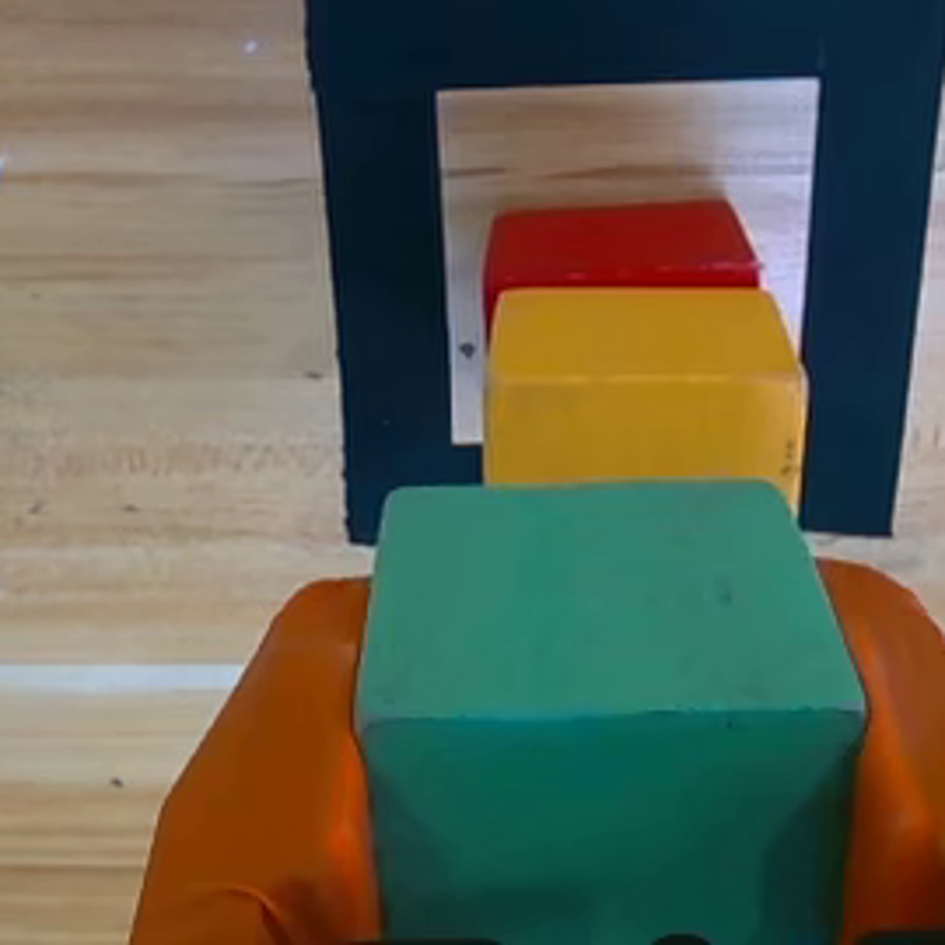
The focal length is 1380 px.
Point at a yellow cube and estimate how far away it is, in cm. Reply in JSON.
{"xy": [614, 383], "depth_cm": 16.3}
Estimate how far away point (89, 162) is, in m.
0.233
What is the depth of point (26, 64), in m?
0.226
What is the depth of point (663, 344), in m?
0.172
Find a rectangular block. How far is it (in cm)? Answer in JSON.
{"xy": [614, 698], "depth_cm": 11.4}
